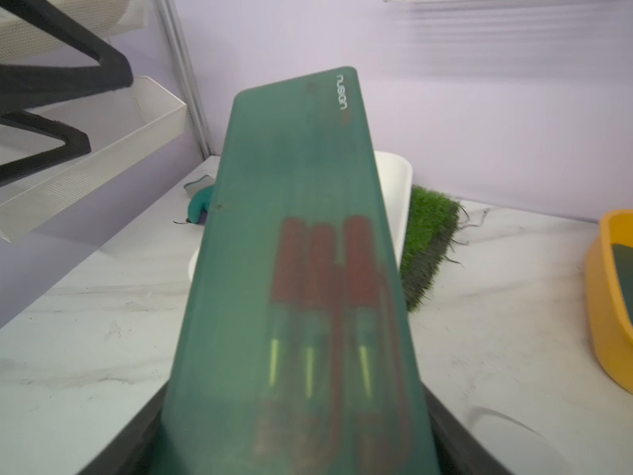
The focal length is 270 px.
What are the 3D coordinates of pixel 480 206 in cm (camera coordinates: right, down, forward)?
(30.4, -5.5, 53.9)

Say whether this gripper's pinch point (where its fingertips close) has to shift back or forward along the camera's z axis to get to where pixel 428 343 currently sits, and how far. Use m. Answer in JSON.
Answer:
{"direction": "forward", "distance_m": 0.262}

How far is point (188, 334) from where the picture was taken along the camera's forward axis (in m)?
0.073

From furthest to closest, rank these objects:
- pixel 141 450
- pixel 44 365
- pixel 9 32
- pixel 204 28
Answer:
pixel 204 28 > pixel 44 365 > pixel 9 32 > pixel 141 450

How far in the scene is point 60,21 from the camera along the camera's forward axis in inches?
4.23

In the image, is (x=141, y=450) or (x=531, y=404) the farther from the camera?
(x=531, y=404)

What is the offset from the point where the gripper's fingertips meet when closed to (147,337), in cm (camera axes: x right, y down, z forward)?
(-23.1, 8.4, 26.1)

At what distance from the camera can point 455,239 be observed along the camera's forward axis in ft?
1.587

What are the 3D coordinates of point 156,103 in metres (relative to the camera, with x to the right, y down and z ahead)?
(-0.314, -0.244, 0.484)

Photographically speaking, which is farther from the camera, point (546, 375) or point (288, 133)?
point (546, 375)

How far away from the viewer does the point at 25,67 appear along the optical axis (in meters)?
0.088

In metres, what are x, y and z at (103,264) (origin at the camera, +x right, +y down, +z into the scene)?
(-0.395, 0.046, 0.451)

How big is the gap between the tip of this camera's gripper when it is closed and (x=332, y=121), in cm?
9.9

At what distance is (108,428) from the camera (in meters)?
0.282

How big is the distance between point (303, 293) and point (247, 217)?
0.035 metres

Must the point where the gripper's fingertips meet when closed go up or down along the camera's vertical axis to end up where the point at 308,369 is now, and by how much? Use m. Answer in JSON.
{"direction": "up", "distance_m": 0.019}

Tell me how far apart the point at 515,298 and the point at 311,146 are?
418 mm

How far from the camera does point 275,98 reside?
0.132 meters

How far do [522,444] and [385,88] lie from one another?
502mm

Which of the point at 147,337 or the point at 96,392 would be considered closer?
the point at 96,392

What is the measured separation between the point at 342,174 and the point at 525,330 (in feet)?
1.288

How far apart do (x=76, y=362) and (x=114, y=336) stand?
1.99 inches

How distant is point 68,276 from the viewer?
1.419ft

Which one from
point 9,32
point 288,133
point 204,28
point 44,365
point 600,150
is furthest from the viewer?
point 204,28

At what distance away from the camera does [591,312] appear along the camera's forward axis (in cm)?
36.3

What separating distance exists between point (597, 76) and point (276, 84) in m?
0.509

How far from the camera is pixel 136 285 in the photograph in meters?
0.418
